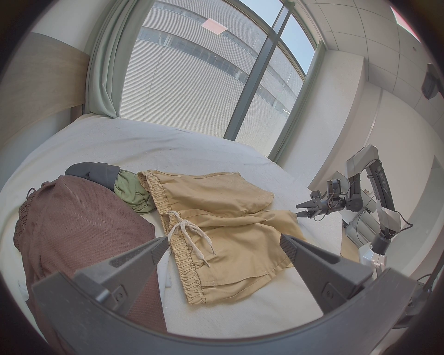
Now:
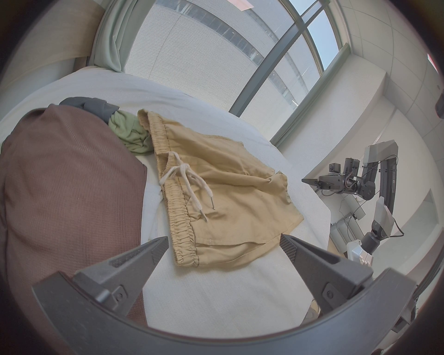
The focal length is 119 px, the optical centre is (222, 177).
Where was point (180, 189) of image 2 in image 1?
[184, 241]
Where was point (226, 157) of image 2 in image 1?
[221, 203]
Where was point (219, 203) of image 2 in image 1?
[220, 246]
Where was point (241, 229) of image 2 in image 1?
[241, 266]
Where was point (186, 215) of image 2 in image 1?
[191, 265]
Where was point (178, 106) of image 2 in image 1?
[174, 148]
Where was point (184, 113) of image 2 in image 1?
[180, 155]
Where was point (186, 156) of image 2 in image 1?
[185, 210]
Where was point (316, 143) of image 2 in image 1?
[315, 148]
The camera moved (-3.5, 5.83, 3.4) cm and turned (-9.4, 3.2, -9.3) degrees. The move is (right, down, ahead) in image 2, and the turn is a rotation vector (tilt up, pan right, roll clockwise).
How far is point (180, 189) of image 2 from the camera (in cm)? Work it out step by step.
Same point in image 1: (184, 241)
Lens distortion: too large to triangulate
Depth by eye: about 19.0 cm
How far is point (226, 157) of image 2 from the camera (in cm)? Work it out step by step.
Same point in image 1: (221, 203)
Lens distortion: small
Without the rotation = (221, 203) rotated by (9.4, -3.2, 9.3) degrees = (212, 182)
Shift in y = 182 - 157 = 25 px
Pixels from centre = 182 - 177 = 5 px
Depth = (focal length * move down - pixels from centre * move ahead) / shift = (119 * 5.83 - 5 * 3.4) / 25 = (693.77 - 17) / 25 = 676.77 / 25 = 27.1 cm
